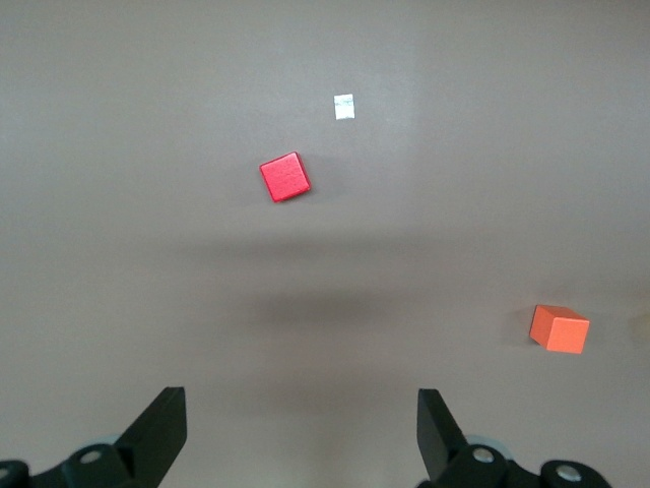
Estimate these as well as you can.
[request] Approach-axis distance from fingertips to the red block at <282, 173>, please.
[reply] 332mm
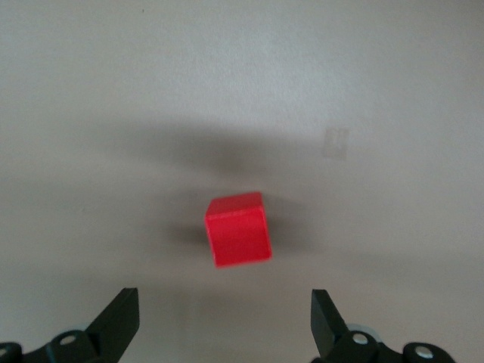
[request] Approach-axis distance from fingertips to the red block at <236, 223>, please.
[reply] 66mm
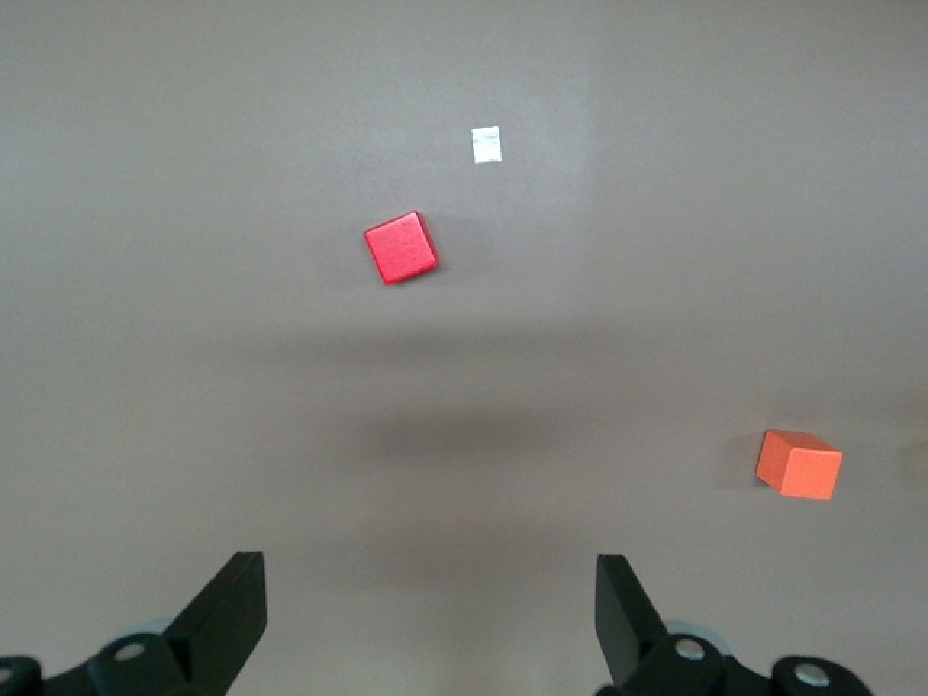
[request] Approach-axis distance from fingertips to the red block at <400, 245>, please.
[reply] 323mm
